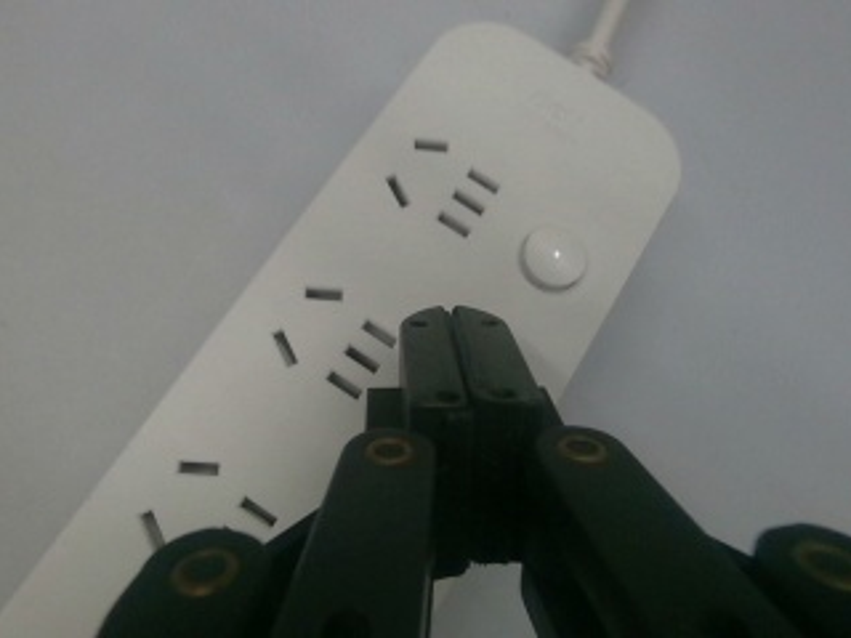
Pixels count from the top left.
1. If a caption for this image read 'the strip seen at 355,307 is on the left, the round white button seen at 554,256 is on the right', would the caption contain an error?
no
2. When the round white button seen at 554,256 is pulled away from the strip seen at 355,307, which side of the round white button seen at 554,256 goes first, left or right?
right
